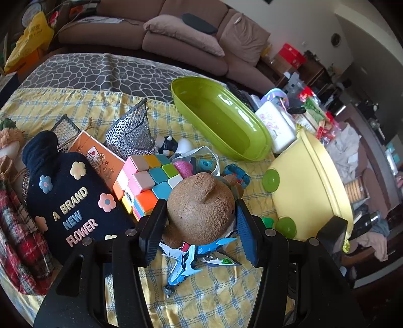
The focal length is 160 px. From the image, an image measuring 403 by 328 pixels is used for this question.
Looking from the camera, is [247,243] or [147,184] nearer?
[247,243]

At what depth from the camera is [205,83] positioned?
0.41m

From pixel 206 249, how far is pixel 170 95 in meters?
0.35

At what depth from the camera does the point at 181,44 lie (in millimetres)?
737

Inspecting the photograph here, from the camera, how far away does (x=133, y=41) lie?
0.65m

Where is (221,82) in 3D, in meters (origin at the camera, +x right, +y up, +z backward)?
(0.086, 0.330, -0.582)

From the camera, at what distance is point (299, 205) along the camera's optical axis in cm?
24.9

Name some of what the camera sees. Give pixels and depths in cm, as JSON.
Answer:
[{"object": "brown plush toy", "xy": [201, 205], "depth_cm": 9.7}]

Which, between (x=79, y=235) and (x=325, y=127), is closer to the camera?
(x=79, y=235)

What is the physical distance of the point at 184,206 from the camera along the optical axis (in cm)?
9.8

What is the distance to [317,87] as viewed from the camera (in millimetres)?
1866

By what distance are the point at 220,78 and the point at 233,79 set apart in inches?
4.72

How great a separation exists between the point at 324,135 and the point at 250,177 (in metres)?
0.47

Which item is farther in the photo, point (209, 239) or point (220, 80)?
point (220, 80)

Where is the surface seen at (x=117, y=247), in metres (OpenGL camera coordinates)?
(-0.041, -0.042, -0.061)

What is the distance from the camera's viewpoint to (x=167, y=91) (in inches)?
14.69

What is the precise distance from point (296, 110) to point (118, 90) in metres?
0.71

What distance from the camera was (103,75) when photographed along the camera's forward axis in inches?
11.21
